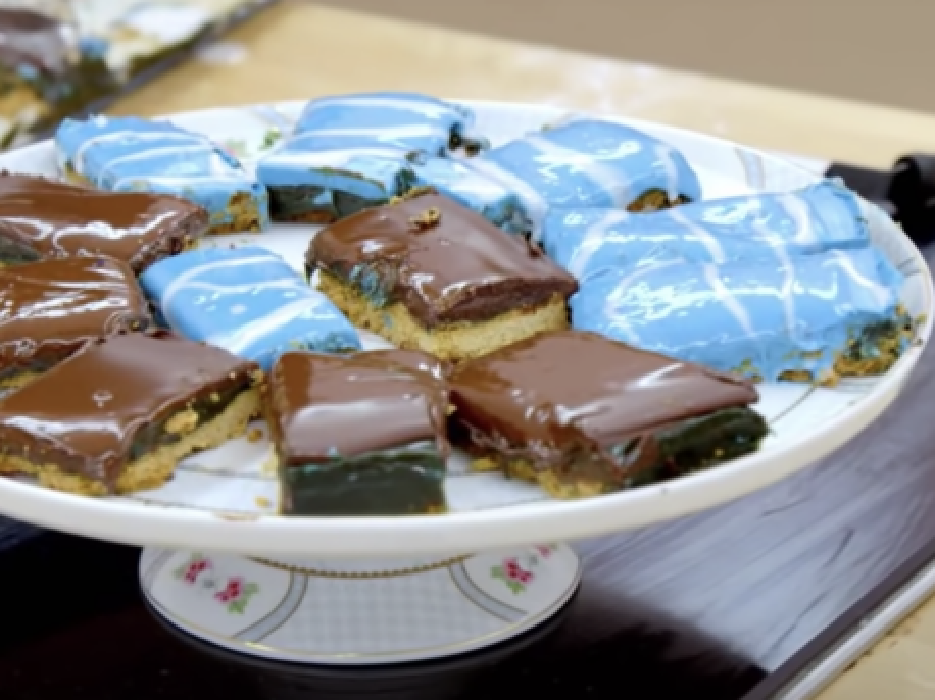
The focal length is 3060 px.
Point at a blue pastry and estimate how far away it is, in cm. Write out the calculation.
Pixel: (758, 313)
Endpoints: (570, 305), (909, 321)
Size in pixels = √((909 - 570)² + (321 - 305)²) = 339 px
Real size ≈ 8.7 cm
Distance = focal length · real size / size in pixels = 3060 · 8.7 / 339 = 78.5 cm
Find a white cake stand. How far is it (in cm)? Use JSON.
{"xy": [341, 560], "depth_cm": 77.9}
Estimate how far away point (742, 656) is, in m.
0.79
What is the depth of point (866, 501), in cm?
85.8
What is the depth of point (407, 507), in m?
0.73
